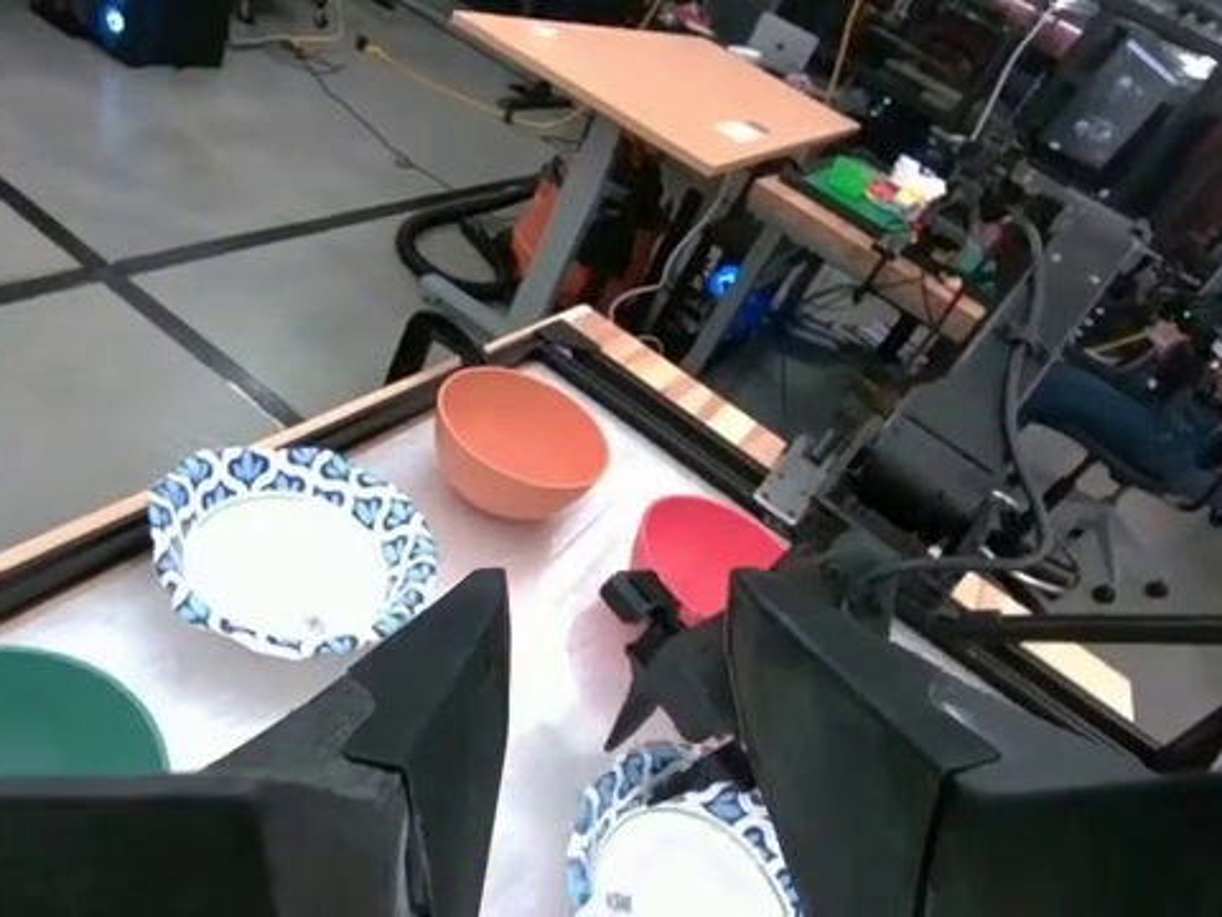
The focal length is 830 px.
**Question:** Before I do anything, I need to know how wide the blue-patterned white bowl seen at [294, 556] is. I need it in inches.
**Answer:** Best guess: 7.2 in.

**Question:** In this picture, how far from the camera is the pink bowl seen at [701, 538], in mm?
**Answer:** About 713 mm from the camera.

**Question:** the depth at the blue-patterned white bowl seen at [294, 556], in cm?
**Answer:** Looks like 58.0 cm.

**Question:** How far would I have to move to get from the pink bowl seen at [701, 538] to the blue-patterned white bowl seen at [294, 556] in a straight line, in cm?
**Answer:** Close to 33.9 cm.

